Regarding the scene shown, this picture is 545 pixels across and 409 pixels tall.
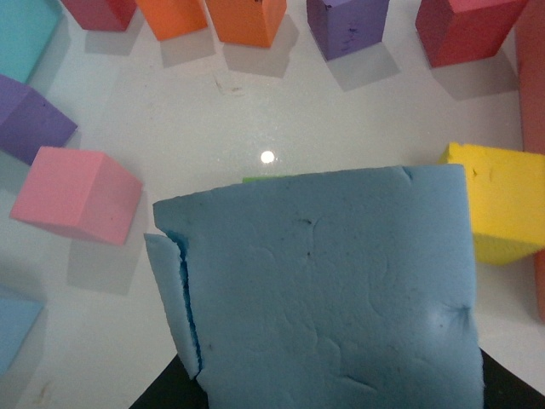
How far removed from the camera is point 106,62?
1.278 feet

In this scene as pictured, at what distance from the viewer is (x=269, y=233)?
0.206 feet

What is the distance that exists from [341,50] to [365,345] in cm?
33.9

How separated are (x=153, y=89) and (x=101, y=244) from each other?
0.568 ft

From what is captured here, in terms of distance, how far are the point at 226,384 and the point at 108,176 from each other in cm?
24.8

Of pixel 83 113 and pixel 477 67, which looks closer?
pixel 477 67

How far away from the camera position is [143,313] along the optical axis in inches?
11.14

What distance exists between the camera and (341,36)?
321 millimetres

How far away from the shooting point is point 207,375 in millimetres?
65

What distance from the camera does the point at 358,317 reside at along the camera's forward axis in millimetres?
59

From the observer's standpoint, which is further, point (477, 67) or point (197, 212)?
point (477, 67)

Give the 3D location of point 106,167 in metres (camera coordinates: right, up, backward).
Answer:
(-0.132, 0.033, -0.267)

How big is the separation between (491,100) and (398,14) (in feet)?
0.448

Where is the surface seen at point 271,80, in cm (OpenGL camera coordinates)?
(-0.2, 13.2, -34.8)

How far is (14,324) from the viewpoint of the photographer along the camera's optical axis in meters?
0.272

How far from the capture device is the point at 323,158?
31.0cm

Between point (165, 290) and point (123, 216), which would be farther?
point (123, 216)
